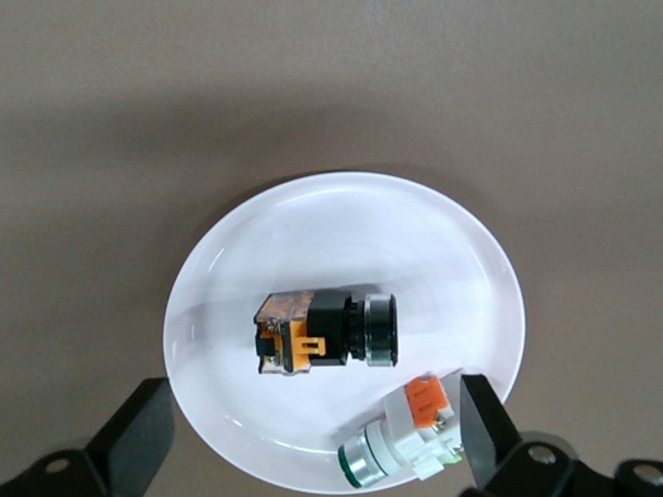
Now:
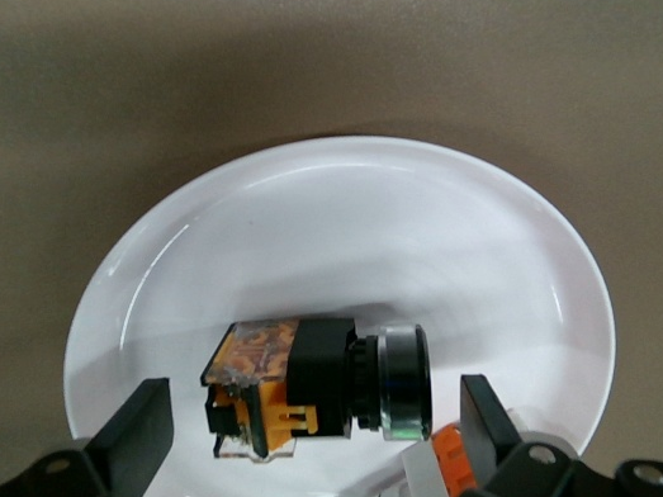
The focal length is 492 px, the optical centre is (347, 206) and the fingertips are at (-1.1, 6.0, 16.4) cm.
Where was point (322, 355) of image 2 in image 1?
[329, 307]
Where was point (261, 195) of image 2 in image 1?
[294, 208]
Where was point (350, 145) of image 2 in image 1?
[351, 177]
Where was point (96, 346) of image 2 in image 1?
[184, 304]
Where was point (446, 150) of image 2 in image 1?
[413, 183]
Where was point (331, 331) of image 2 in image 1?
[335, 297]
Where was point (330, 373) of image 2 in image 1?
[334, 318]
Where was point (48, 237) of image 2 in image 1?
[156, 233]
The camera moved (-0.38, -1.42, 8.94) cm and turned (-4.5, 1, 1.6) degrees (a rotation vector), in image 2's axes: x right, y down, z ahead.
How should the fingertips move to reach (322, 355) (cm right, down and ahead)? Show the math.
Same point in image 1: (329, 307)
Lens distortion: small
With the camera's turn undone = (329, 307) rotated by (4.5, -1, -1.6) degrees = (323, 268)
Disparity in y = 268 - 355 = -87 px
Pixels from centre = 268 - 206 = 62 px
Depth = (focal length × move down - pixels from centre × move ahead) / disparity = (492 × (-1.42) - 62 × 8.94) / (-87) = (-698.64 - 554.28) / (-87) = -1252.92 / (-87) = 14.4 cm
Right of the camera = (x - centre x) × depth / focal length = (322 - 347) × 14.4 / 492 = -0.7 cm
Down from the camera = (y - centre y) × depth / focal length = (355 - 206) × 14.4 / 492 = 4.4 cm
From the fingertips = (right, down, depth) - fingertips = (-0.7, 4.4, 14.4) - (-1.1, 6.0, 16.4) = (0.4, -1.6, -2.0) cm
Is that point where the fingertips would close? no
